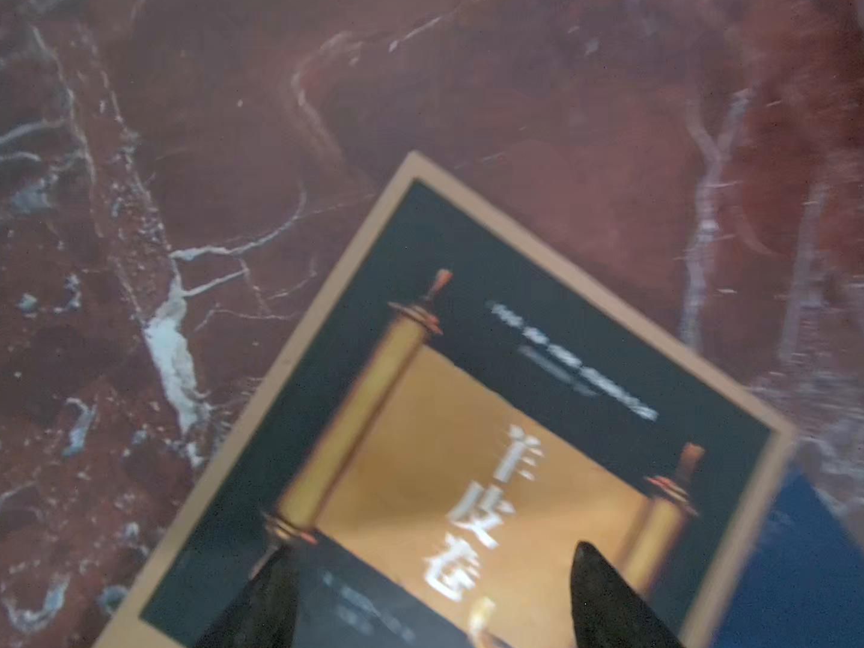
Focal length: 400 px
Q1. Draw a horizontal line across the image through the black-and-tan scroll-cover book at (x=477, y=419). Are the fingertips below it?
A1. Yes.

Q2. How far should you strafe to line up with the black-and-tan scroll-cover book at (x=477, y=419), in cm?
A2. From here, 1.3 cm right.

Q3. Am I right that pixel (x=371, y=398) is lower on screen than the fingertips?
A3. No.

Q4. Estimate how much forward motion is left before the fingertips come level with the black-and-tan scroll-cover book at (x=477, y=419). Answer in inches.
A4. Roughly 1.3 in ahead of the tips.

